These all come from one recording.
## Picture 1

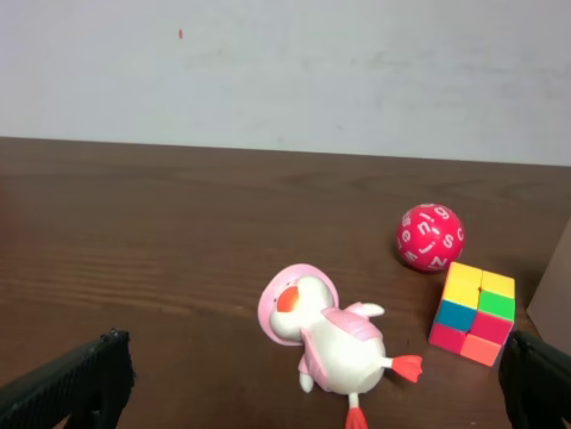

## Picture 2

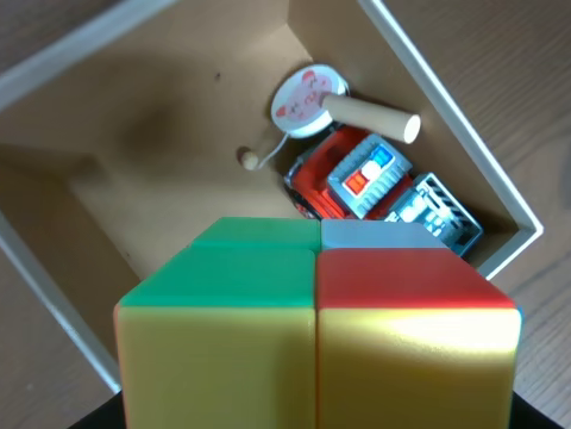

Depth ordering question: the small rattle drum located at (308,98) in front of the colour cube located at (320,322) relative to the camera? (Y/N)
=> N
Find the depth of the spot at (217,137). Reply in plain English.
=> 0.259 m from the camera.
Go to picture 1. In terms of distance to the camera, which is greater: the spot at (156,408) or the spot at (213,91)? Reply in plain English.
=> My answer is the spot at (213,91).
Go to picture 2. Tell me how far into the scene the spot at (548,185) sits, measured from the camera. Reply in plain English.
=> 0.274 m.
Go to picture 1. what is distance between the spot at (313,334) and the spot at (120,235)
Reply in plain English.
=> My estimate is 0.259 m.
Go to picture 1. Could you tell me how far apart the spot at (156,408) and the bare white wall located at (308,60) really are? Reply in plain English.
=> Estimated: 0.452 m.
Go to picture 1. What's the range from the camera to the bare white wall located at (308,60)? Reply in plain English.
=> Roughly 0.532 m.
